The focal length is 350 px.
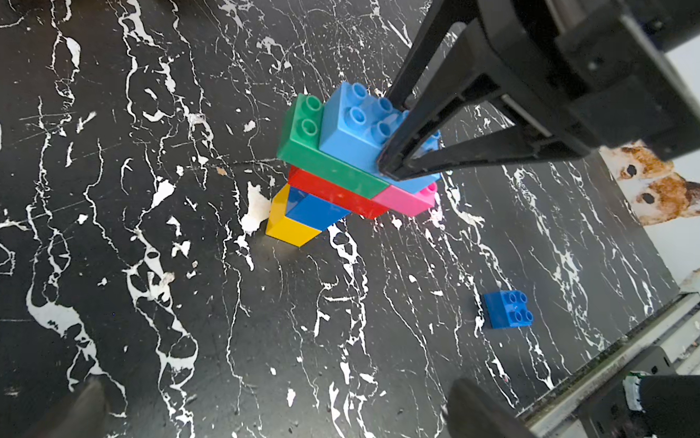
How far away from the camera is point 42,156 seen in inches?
7.79

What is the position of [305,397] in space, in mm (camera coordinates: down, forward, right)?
(117, 254, -33)

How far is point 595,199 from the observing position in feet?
2.021

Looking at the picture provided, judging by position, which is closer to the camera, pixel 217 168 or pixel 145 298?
pixel 145 298

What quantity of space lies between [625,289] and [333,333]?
1.525 ft

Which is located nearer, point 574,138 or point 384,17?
point 574,138

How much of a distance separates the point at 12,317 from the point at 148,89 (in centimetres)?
17.7

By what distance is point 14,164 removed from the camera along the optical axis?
188 millimetres

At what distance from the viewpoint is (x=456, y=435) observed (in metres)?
0.102

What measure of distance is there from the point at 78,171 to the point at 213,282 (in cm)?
11.7

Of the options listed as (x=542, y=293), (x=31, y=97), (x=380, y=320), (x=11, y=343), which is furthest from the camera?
(x=542, y=293)

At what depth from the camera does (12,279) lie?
172 millimetres

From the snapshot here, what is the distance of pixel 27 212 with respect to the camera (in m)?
0.185

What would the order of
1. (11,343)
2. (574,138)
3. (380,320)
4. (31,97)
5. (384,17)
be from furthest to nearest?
(384,17) > (380,320) > (31,97) > (11,343) > (574,138)

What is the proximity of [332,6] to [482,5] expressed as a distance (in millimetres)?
362

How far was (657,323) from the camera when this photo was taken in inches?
22.20

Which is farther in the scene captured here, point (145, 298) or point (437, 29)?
point (145, 298)

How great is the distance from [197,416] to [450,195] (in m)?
0.324

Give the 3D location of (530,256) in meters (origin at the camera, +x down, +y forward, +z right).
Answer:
(0.039, 0.466, 0.203)

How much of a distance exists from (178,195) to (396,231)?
205mm

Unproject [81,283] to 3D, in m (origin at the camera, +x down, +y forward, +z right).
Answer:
(0.038, 0.192, -0.165)

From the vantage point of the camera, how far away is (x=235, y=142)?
11.29 inches

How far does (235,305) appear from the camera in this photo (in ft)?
0.801
